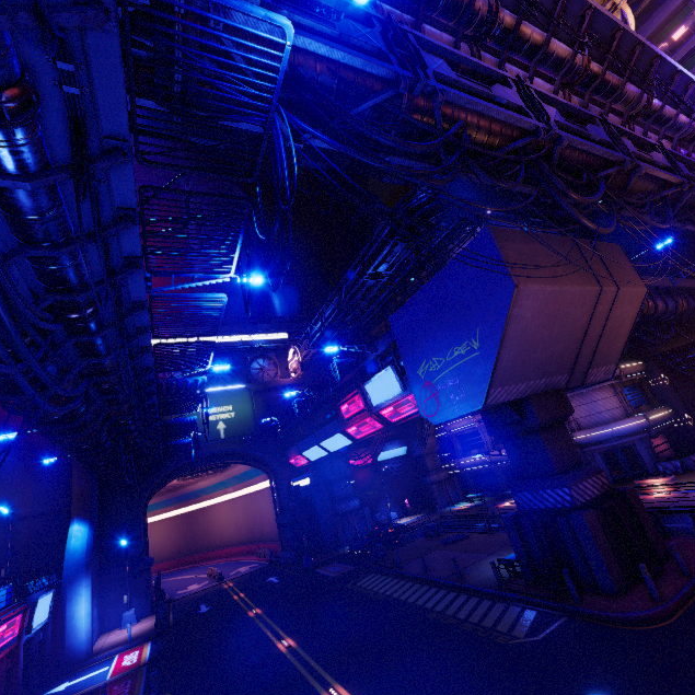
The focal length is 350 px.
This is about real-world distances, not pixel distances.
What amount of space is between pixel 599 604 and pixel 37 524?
119 feet

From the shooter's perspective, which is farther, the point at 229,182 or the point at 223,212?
the point at 229,182

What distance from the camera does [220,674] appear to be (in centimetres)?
1513

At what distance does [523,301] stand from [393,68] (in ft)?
28.9

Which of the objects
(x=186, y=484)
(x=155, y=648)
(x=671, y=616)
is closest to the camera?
(x=671, y=616)

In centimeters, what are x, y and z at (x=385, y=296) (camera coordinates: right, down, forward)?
(448, -602, 4098)

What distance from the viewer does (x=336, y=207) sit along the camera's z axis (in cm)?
6472

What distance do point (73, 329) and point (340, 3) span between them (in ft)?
32.9

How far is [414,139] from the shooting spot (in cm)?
968

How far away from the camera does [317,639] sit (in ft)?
52.2

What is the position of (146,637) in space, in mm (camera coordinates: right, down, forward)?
(-13119, 18889, 22764)

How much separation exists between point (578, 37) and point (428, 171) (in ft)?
32.6

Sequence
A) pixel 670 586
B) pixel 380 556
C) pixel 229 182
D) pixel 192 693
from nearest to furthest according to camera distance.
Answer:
pixel 670 586 → pixel 192 693 → pixel 380 556 → pixel 229 182

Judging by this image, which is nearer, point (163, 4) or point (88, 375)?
point (163, 4)

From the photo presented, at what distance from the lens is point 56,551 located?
27549mm

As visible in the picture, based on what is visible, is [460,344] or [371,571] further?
[371,571]

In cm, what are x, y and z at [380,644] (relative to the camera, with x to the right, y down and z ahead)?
(131, 1183, 1396)

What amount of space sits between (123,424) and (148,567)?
2022 cm

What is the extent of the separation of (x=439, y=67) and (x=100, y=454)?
20975 mm

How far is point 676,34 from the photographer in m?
33.2

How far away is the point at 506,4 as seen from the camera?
11.2 m

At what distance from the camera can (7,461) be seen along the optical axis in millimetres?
27647

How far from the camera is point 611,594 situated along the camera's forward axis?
490 inches
